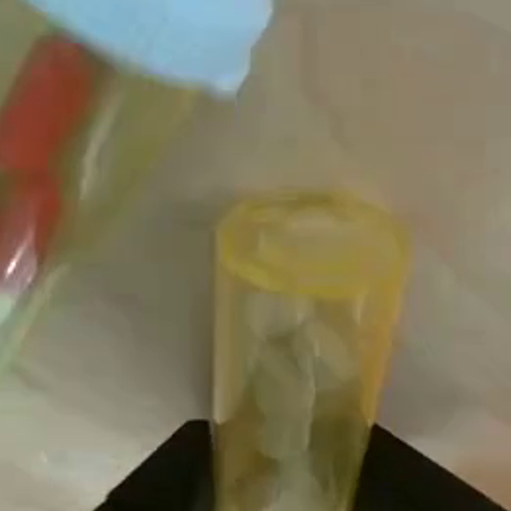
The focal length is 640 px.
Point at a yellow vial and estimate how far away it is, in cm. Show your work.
Position in the image: (292, 372)
Edges: (212, 402), (377, 404)
Size in the image = √((377 − 212)² + (404 − 402)²) = 165 px
True size ≈ 2.5 cm
Distance = focal length × true size ÷ size in the image = 640 × 2.5 ÷ 165 = 9.7 cm
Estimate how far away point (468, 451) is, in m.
0.112
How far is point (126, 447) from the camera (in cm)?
11.9
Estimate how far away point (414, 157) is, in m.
0.087
